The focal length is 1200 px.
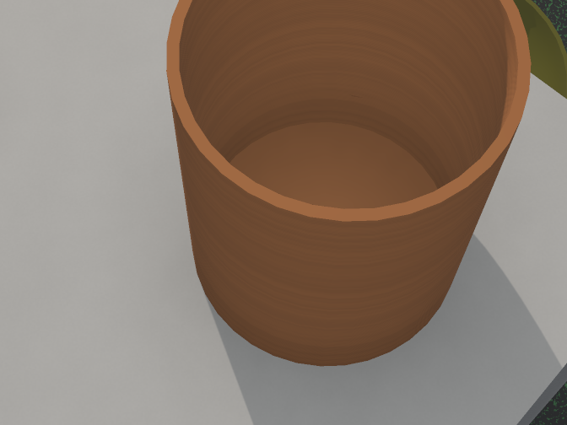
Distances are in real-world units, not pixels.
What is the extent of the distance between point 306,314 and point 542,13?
496 millimetres

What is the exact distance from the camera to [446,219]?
283mm

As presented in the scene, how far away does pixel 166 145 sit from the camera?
40.1cm

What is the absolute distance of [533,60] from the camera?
2.576ft

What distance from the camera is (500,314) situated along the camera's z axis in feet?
1.243

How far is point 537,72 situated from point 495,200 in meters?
0.409

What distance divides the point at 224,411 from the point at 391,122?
0.106 m

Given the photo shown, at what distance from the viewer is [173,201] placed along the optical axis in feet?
1.288

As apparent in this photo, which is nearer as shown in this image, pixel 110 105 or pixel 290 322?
pixel 290 322

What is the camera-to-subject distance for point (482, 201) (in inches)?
11.82

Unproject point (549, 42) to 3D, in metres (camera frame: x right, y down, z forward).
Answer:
(0.171, -0.109, 0.771)

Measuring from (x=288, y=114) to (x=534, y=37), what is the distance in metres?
0.431

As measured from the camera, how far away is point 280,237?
0.927ft

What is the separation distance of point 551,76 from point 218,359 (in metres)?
0.463

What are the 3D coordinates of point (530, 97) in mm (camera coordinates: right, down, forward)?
(84, -39, 410)

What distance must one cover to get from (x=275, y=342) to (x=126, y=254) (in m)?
0.060

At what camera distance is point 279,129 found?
0.399m

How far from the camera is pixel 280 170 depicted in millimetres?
393

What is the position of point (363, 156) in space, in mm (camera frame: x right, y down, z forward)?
(26, -18, 396)
